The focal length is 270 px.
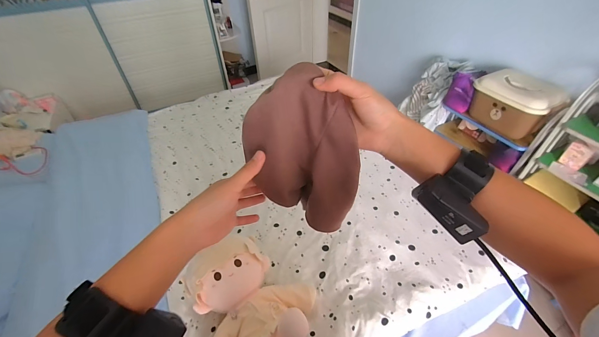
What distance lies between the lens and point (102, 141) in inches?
56.65

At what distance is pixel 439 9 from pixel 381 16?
18.46 inches

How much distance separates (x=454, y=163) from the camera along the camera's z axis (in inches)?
11.00

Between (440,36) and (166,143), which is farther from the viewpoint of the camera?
(440,36)

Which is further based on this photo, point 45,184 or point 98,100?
point 98,100

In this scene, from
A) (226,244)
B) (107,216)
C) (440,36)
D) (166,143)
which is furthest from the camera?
(440,36)

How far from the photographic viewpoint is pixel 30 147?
142.5cm

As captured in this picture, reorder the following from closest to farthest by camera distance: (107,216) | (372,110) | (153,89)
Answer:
(372,110) < (107,216) < (153,89)

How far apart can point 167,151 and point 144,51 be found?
108.8 cm

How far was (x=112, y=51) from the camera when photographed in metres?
1.886

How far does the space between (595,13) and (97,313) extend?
1.802 metres

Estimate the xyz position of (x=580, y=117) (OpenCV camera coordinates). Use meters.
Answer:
(1.171, -0.215, 1.137)

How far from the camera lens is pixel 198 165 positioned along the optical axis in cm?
135.6

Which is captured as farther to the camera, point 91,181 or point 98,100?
point 98,100

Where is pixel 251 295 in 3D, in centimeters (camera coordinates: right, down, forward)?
(-13.8, 36.3, 77.7)

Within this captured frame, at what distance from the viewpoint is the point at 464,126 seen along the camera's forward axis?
164.4cm

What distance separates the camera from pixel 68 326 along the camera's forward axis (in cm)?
21.1

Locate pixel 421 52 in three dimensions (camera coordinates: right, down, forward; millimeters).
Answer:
(930, -884, 2071)

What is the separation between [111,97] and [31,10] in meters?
0.615

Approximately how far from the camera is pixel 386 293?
0.860 m

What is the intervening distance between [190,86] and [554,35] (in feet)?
7.778

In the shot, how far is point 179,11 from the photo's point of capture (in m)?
1.972

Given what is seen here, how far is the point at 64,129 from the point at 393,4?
2341mm
